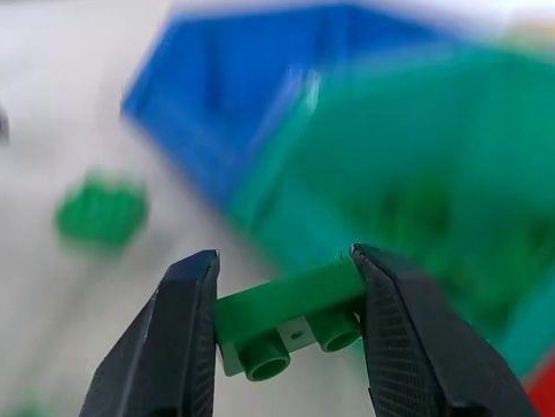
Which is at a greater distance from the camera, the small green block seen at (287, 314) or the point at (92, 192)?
The point at (92, 192) is more distant.
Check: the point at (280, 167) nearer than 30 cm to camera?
yep
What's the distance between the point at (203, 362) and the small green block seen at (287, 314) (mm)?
Best guess: 23 mm.
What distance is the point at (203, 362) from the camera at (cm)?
That's 6.8 cm.
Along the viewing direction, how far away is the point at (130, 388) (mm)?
Around 59 mm.
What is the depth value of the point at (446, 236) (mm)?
The point at (446, 236) sits about 228 mm away.
